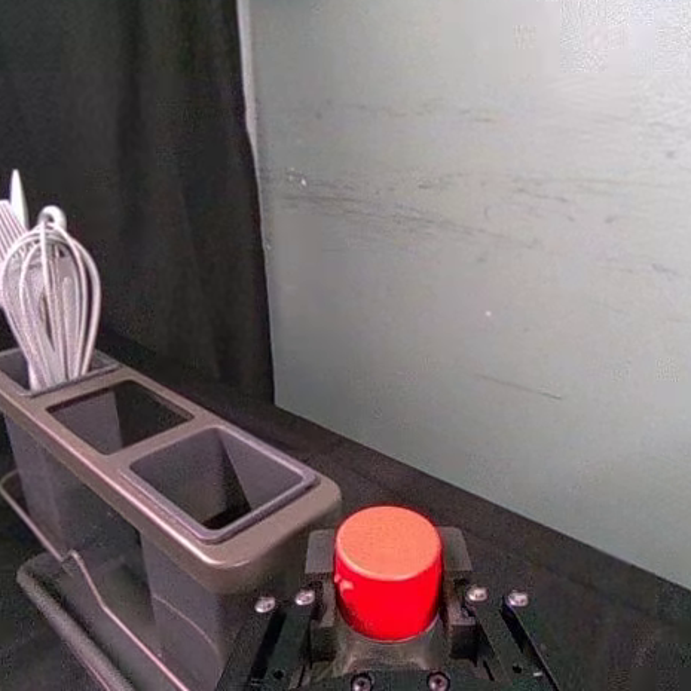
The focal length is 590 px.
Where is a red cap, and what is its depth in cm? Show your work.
Location: (385, 574)
Edges: (388, 505), (388, 642)
Apparent size = 642 - 505 = 137 px
Real size ≈ 2.9 cm
Depth = focal length · real size / apparent size = 590 · 2.9 / 137 = 12.5 cm
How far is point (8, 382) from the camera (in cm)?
29.5
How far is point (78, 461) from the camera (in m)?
0.239
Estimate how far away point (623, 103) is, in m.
0.589
